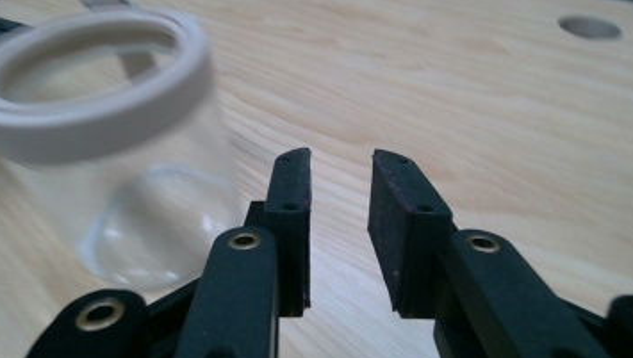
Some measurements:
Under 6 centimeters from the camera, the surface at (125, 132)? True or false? False.
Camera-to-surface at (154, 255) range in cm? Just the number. 17.9
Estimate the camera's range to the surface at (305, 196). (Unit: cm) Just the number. 8.1
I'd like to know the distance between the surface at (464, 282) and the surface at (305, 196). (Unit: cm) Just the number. 3.4
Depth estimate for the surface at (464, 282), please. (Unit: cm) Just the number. 6.6
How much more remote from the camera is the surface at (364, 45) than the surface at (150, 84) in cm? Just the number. 21.3
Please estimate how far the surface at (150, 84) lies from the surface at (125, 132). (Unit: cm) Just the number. 1.6
